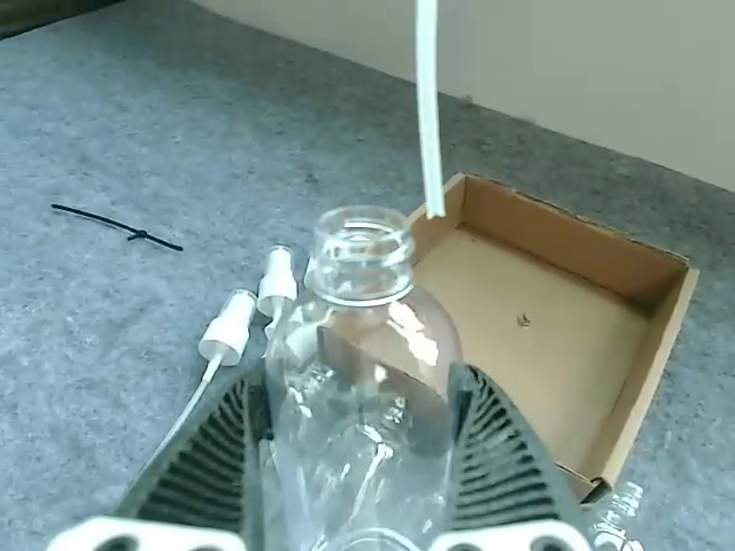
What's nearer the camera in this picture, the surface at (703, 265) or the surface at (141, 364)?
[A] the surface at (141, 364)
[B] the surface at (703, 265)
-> A
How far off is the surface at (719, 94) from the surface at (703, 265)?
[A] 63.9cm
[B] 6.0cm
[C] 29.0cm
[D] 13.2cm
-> D
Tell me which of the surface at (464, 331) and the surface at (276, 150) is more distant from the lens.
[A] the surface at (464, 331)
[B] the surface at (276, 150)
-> B
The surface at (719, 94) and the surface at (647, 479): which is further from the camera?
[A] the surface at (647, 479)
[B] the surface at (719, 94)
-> B
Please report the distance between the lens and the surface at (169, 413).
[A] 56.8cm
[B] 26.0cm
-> B
